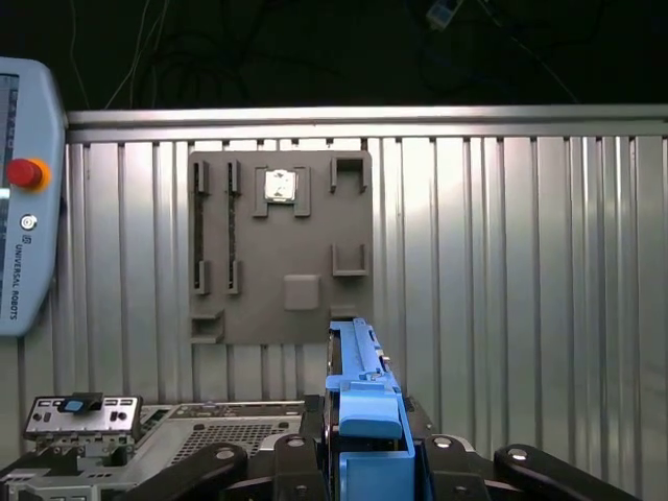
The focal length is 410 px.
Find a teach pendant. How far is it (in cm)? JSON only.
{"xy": [22, 199], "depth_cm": 43.1}
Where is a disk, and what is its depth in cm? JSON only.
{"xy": [360, 402], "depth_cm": 12.5}
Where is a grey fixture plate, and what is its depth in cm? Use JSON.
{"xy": [280, 251], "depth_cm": 46.5}
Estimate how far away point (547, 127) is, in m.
0.48
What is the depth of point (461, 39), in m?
1.31
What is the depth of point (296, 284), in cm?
32.9
